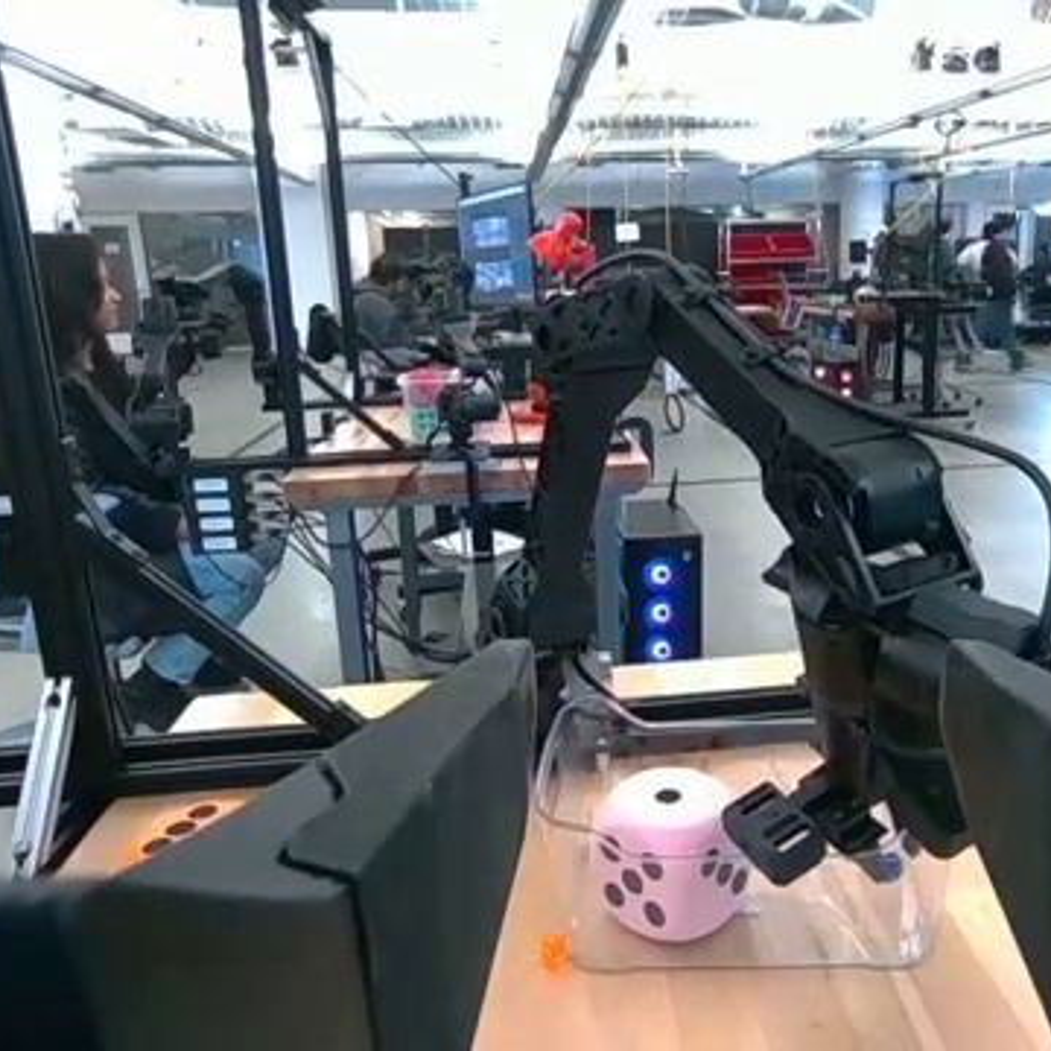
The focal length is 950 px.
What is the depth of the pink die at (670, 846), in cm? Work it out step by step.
Physical span ≈ 10.4 cm
Endpoints: (670, 769), (670, 941)
Span in the image = 941 - 769 = 172 px
Depth = focal length × physical span / span in the image = 950 × 10.4 / 172 = 57.4 cm
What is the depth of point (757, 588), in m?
3.565
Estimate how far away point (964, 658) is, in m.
0.101
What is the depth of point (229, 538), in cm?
207.8
